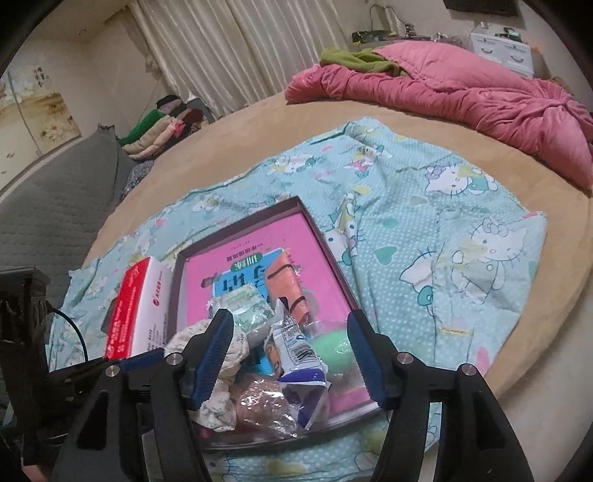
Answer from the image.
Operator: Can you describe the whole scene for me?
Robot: I'm looking at a bed in a bedroom, with a light blue Hello Kitty cloth spread over a tan cover and a pink-bottomed tray of wrapped items and cloth on top. A red and white box sits beside the tray, and a pink quilt is bunched up at the far side of the bed. Behind it are pale curtains, a pile of folded fabrics and a white drawer unit.
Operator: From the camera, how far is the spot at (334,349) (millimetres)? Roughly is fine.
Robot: 167 millimeters
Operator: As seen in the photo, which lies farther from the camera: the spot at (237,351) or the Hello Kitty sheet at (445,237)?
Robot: the Hello Kitty sheet
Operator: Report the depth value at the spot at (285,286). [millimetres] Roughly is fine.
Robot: 246 millimeters
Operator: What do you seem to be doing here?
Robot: I seem to be reaching with my gripper toward a tray of assorted items on a bed, perhaps to pick up or sort them.
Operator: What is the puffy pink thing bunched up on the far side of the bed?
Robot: It's a pink quilt or comforter.
